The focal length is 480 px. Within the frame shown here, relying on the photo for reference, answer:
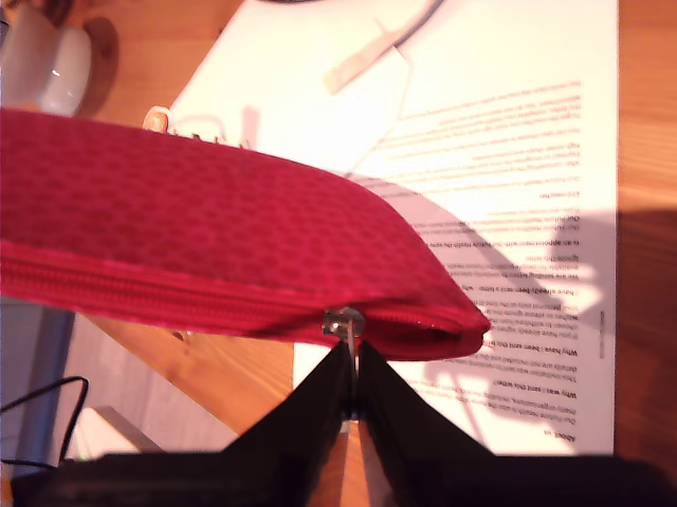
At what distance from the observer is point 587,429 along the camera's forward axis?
23.7 centimetres

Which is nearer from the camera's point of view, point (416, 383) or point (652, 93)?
point (652, 93)

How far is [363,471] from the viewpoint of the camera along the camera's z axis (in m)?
0.315

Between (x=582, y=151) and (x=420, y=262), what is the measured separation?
5.36 inches

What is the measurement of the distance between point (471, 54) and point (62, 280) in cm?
25.7

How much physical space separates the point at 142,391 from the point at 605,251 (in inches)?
71.43

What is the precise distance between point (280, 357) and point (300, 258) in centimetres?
23.3

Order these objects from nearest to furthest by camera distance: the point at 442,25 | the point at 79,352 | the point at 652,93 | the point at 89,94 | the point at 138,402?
the point at 652,93 < the point at 442,25 < the point at 89,94 < the point at 138,402 < the point at 79,352

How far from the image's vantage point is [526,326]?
25.9 centimetres

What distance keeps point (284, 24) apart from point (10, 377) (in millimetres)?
2205

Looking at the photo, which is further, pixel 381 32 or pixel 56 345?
pixel 56 345

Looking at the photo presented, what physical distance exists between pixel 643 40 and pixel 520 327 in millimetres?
156

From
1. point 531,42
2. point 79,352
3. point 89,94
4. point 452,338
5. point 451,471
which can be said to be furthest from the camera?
point 79,352

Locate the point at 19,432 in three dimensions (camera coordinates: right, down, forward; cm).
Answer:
(-143.6, 77.8, 210.6)

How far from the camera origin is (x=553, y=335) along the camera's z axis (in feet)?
0.821

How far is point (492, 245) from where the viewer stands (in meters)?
0.273

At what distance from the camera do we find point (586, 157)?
247 millimetres

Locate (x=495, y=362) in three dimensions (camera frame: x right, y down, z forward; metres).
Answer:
(0.084, 0.060, 0.267)

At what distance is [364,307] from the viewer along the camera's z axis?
14.9cm

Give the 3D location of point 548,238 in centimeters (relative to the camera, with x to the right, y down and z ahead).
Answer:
(10.8, -1.0, 25.5)

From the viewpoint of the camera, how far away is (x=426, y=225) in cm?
29.9

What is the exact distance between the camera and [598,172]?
0.798 feet

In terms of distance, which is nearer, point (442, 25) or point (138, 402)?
point (442, 25)
